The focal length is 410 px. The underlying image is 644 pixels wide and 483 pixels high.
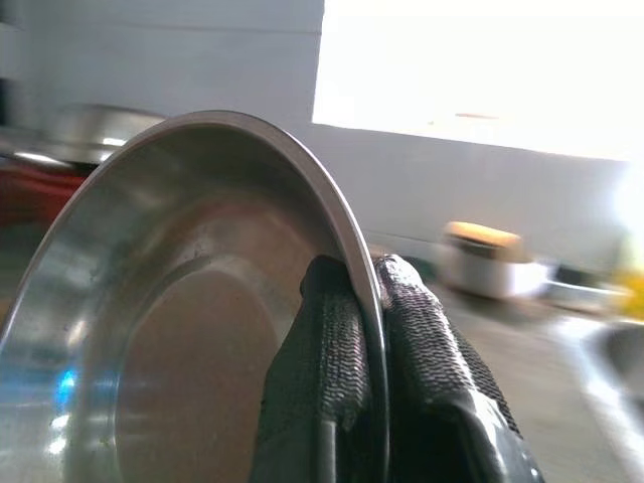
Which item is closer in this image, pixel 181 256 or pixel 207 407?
pixel 207 407

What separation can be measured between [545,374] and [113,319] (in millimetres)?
370

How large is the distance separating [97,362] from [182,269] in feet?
0.181

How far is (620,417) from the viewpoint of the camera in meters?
0.325

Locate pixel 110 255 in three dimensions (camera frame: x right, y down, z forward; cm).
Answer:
(-9.0, 0.7, 17.4)

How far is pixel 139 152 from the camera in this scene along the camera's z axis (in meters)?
0.148

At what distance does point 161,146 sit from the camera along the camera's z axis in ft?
0.471

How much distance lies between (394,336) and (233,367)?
0.086 metres

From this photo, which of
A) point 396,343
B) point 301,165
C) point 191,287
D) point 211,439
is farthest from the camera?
point 191,287

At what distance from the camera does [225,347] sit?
0.476 ft

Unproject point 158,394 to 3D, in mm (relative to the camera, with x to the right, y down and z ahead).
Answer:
(-63, 60, 157)

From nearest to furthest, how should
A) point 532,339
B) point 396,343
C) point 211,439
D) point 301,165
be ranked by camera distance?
point 396,343 < point 301,165 < point 211,439 < point 532,339

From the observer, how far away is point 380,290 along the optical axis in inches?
3.16

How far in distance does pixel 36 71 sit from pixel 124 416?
38.13 inches

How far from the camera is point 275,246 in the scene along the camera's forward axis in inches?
5.60

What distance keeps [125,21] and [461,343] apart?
973 millimetres

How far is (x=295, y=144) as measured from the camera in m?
0.099

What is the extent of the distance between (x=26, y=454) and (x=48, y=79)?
0.963 m

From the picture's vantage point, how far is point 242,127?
0.370 feet

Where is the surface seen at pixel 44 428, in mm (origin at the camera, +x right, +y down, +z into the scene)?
(-109, 75, 161)

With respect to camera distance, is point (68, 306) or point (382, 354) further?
point (68, 306)

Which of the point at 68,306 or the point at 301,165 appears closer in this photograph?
the point at 301,165

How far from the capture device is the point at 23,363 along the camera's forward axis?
0.163m
